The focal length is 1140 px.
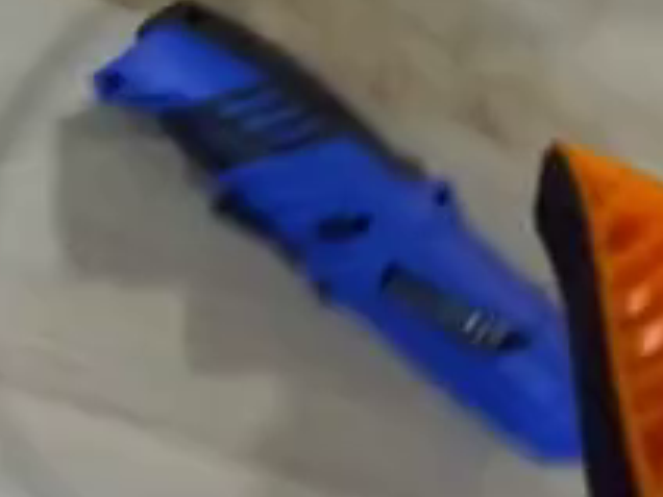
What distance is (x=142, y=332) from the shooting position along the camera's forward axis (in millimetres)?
396

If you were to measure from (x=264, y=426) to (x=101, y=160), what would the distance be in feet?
0.358

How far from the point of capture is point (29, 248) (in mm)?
385

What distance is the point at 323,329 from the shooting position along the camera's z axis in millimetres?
405

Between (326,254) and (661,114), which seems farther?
(661,114)

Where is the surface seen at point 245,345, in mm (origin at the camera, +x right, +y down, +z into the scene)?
(-30, 33, 402)

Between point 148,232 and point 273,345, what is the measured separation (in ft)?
0.193

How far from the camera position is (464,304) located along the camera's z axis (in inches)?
14.63

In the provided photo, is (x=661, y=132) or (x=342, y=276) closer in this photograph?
(x=342, y=276)

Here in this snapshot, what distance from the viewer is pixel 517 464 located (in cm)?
42.4

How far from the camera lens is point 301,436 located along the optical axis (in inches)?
16.17

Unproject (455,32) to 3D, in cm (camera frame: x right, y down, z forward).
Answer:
(4.2, -7.5, 39.3)

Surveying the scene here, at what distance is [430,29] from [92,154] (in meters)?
0.123

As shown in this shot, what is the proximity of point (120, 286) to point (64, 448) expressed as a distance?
6.0 centimetres

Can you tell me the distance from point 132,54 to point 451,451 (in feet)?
0.596

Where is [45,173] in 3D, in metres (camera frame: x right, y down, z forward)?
(-0.097, -0.025, 0.381)

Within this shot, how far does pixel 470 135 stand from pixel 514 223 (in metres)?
0.035

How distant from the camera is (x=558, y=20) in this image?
398mm

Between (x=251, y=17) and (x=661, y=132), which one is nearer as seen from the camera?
(x=251, y=17)

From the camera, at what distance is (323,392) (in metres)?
0.409

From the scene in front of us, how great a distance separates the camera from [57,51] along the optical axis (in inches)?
14.72
